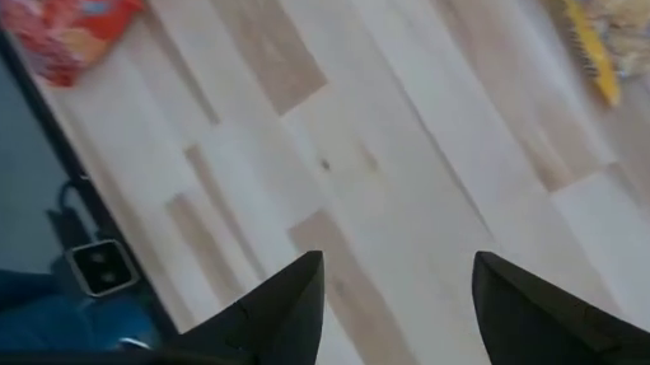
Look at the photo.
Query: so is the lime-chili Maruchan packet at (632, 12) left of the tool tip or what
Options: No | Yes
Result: No
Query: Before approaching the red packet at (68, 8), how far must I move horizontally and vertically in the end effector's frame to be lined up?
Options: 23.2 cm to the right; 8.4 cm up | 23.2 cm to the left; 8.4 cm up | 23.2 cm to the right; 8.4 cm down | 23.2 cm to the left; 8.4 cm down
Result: 23.2 cm to the left; 8.4 cm up
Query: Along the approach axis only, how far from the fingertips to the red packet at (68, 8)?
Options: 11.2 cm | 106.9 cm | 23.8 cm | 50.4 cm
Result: 23.8 cm
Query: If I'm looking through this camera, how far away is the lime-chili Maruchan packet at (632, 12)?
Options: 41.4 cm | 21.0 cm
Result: 21.0 cm
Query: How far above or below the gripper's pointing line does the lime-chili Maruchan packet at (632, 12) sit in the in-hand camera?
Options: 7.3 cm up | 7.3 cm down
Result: 7.3 cm up
